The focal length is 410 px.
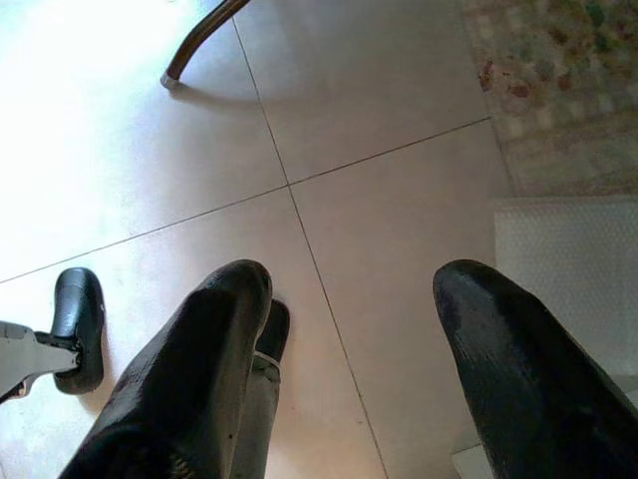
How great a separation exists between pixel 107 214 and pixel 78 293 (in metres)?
0.132

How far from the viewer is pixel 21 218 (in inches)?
25.50

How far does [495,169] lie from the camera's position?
665 millimetres

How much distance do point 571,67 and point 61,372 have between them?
3.162ft

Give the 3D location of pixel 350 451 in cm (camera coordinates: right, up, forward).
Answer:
(5.3, -35.3, 65.5)

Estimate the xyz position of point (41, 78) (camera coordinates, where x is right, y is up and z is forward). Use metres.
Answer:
(-0.454, 0.260, 0.653)

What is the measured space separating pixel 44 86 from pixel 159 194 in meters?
0.261

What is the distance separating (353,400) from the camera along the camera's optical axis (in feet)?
2.143

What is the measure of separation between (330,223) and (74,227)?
1.365ft

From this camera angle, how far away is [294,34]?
65.2cm

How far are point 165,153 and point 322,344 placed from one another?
0.402 meters

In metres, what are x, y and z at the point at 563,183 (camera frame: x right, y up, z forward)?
(0.415, 0.090, 0.670)

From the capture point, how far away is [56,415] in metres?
0.641

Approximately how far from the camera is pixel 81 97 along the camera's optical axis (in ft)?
2.135

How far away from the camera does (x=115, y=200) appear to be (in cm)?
64.7

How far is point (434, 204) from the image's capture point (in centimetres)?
65.7

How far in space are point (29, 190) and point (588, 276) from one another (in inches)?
36.61

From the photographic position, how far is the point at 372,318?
652mm
